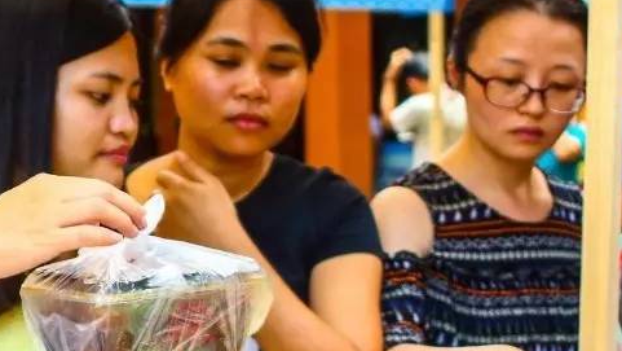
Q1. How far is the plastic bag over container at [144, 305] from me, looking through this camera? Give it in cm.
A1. 161.5 centimetres

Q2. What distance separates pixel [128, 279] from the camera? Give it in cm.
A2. 162.6 centimetres

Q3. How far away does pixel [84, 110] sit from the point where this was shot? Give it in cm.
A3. 208.0 centimetres

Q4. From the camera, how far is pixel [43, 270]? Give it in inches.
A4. 65.6 inches

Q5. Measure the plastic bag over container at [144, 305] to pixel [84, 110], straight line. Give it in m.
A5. 0.504 metres

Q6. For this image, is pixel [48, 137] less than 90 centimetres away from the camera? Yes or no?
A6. No

